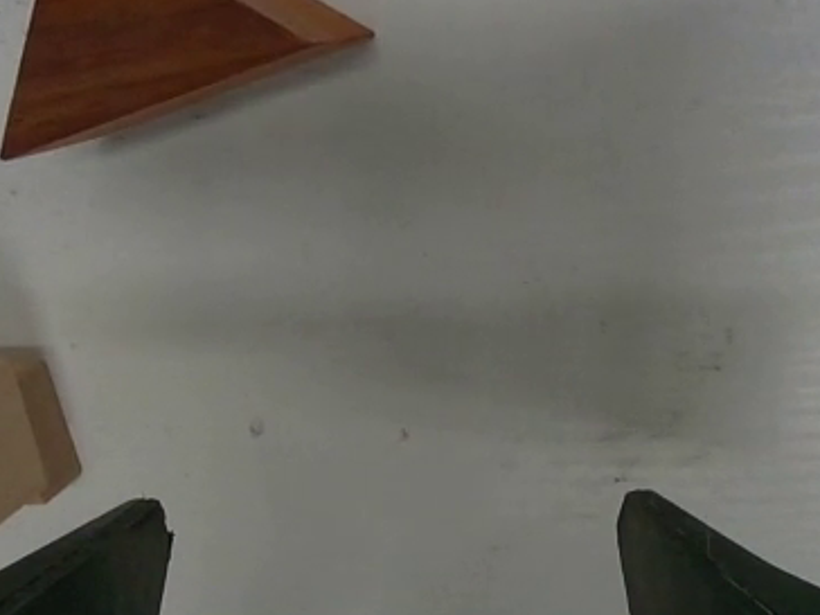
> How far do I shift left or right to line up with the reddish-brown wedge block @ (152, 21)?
Left by 0.033 m.
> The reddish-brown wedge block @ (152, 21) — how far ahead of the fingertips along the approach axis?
About 0.042 m.
